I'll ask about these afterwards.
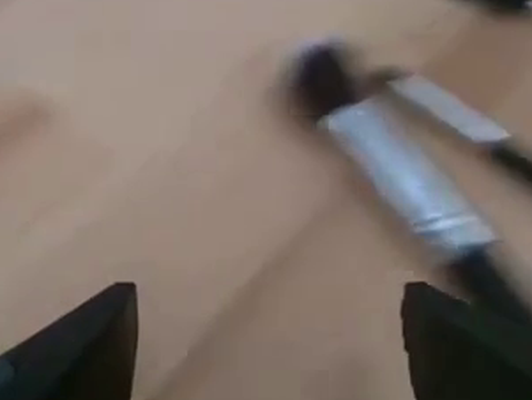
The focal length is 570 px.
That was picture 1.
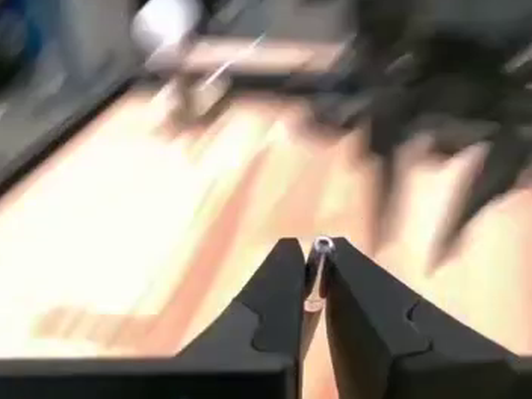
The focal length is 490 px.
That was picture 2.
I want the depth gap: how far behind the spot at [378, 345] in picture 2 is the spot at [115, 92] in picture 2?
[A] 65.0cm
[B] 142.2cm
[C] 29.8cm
[A]
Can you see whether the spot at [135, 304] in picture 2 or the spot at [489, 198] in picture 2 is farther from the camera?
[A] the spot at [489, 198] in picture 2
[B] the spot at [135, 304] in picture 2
[B]
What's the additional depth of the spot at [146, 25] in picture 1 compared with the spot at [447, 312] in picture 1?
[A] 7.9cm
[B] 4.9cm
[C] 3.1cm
[A]
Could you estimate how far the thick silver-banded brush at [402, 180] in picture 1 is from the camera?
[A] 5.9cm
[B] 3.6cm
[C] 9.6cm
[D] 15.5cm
[D]
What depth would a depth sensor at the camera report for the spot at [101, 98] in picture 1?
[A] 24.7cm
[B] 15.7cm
[B]
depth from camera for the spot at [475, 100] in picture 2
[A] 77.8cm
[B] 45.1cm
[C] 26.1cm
[C]
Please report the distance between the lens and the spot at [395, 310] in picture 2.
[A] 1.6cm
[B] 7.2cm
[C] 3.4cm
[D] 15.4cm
[B]
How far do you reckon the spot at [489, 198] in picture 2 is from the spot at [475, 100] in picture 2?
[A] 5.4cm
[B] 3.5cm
[A]
